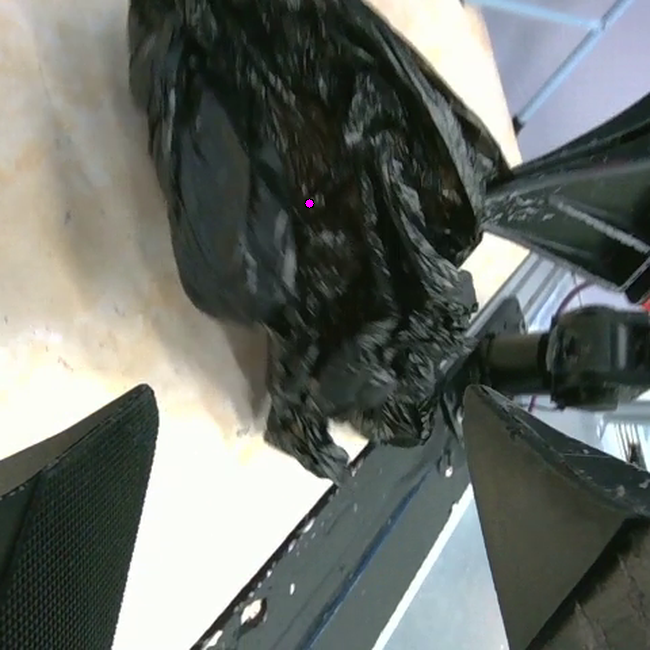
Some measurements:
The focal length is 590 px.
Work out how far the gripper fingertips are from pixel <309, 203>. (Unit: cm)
Pixel <309, 203> is located 11.4 cm from the end effector's fingertips.

